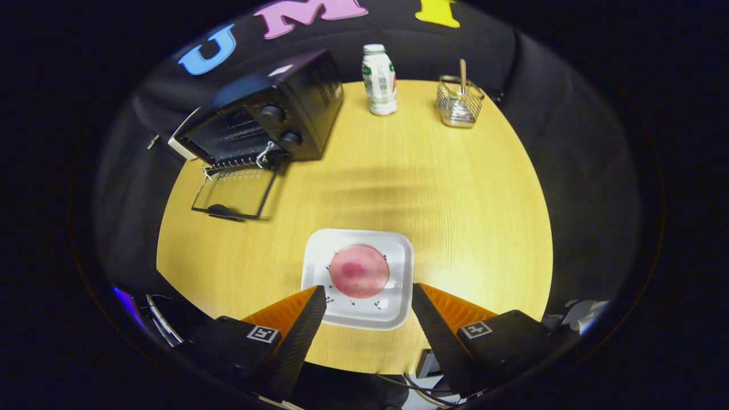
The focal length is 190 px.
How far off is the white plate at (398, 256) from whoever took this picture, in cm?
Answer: 24.7
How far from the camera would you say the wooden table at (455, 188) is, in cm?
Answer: 26.8
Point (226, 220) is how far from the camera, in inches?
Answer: 12.5
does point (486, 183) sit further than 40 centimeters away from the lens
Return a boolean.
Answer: false
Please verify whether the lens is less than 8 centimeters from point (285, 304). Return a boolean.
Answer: false
